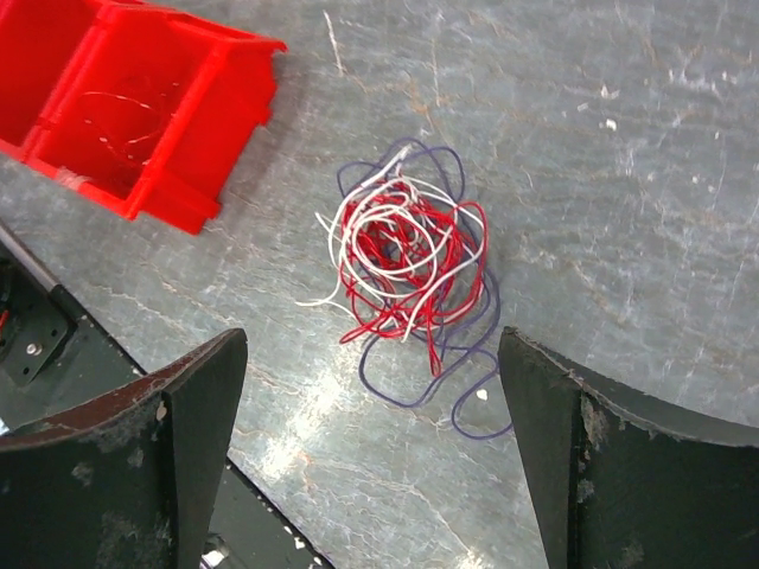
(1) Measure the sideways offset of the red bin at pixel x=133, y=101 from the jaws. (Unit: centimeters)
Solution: left by 19.9 centimeters
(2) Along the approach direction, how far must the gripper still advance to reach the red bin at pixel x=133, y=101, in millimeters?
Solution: 286 millimeters
